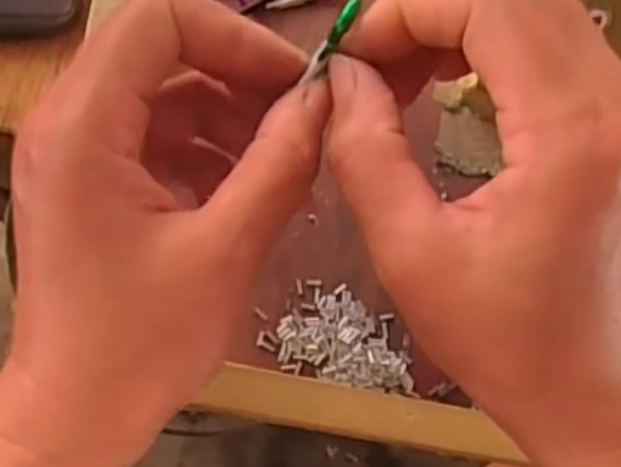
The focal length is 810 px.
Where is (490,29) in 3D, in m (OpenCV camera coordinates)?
(0.041, -0.046, 0.198)

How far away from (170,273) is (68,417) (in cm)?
4.5

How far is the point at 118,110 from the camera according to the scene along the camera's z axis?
197 millimetres

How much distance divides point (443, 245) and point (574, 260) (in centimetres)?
3.0

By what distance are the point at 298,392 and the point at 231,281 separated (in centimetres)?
10.9

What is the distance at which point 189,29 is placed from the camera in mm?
212

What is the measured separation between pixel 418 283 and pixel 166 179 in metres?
0.10

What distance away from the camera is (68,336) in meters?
0.19

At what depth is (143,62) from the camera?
20.3 centimetres

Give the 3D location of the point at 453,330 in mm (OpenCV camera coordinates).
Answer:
(36, 25, 207)

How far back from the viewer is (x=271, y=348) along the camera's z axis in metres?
0.32

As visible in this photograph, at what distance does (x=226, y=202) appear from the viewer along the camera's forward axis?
0.669 ft

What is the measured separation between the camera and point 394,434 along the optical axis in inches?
11.60

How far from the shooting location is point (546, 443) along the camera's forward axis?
0.717 feet

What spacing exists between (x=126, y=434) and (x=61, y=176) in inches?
2.63

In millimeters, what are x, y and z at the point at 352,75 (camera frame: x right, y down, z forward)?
(10, -40, 219)

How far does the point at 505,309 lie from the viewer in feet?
0.65

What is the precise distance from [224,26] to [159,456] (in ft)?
2.09
